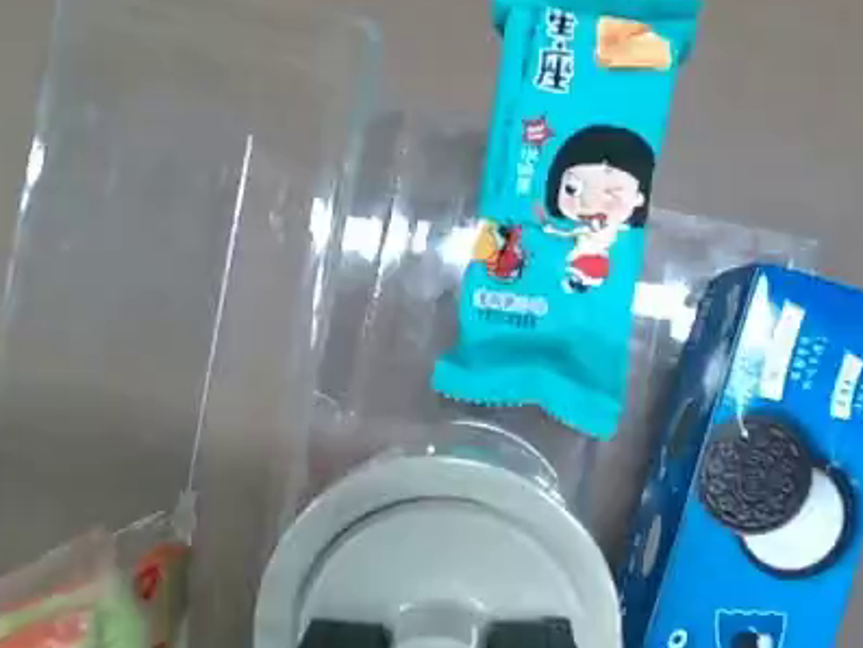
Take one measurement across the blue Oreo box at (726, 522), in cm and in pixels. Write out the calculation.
Physical span ~ 7.7 cm
Edge pixels: (642, 498), (857, 561)
Span in pixels = sqrt((857 - 642)**2 + (561 - 498)**2) = 224 px
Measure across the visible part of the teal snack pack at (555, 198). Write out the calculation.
Physical span ~ 4.4 cm
Edge pixels: (483, 185), (646, 216)
Span in pixels = sqrt((646 - 483)**2 + (216 - 185)**2) = 166 px
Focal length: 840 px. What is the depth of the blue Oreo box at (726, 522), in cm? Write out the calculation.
Depth = focal length * physical span / span in pixels = 840 * 7.7 / 224 = 28.9 cm
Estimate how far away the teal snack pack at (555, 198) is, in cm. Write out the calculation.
Depth = focal length * physical span / span in pixels = 840 * 4.4 / 166 = 22.3 cm
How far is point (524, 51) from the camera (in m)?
0.23
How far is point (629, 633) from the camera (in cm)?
28.9
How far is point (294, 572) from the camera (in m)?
0.18
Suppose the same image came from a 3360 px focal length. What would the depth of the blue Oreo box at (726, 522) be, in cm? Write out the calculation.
Depth = focal length * physical span / span in pixels = 3360 * 7.7 / 224 = 115.5 cm
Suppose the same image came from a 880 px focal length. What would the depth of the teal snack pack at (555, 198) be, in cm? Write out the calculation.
Depth = focal length * physical span / span in pixels = 880 * 4.4 / 166 = 23.3 cm
